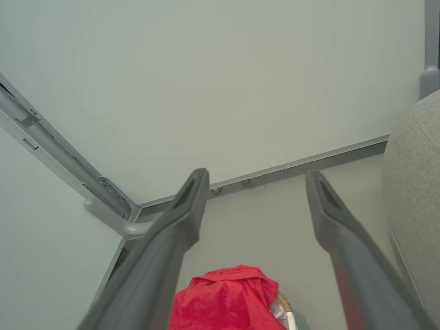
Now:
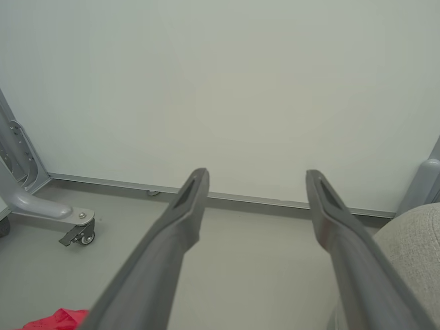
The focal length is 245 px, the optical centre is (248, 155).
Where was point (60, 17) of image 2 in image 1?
[106, 89]
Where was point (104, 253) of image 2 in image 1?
[201, 244]
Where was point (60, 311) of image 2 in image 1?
[193, 279]
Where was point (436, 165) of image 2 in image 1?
[434, 70]
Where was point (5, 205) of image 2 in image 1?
[121, 237]
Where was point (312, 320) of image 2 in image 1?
[376, 232]
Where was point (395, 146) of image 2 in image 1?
[391, 70]
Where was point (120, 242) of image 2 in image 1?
[209, 233]
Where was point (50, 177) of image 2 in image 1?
[140, 208]
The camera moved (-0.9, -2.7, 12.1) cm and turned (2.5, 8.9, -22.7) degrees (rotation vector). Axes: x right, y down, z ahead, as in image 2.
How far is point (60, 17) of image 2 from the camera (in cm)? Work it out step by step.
In image 1: (106, 89)
Lens distortion: too large to triangulate
Depth ≈ 43.0 cm
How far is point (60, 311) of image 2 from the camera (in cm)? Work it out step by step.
In image 1: (193, 279)
Lens distortion: too large to triangulate
Depth ≈ 34.4 cm
